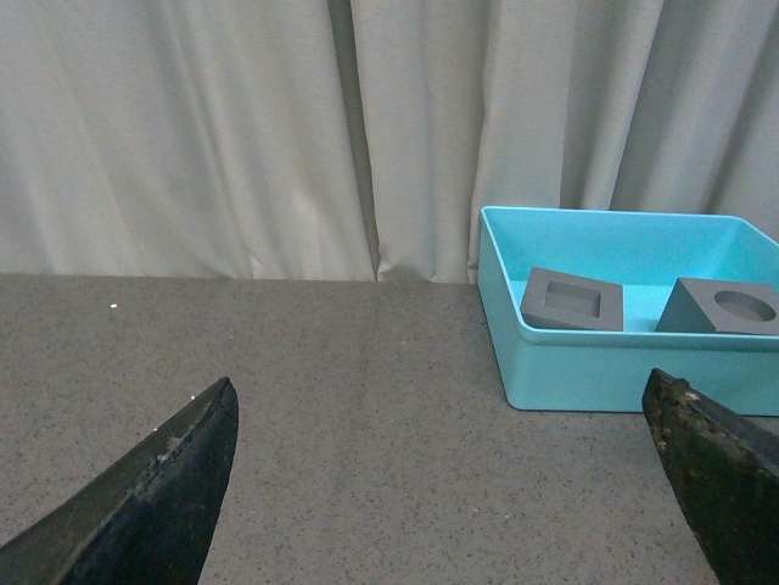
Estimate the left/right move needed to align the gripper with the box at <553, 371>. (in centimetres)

Right by 13.1 centimetres.

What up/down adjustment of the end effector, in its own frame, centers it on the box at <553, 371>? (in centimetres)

Down by 19.4 centimetres.

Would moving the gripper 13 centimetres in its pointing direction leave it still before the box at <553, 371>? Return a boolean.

True

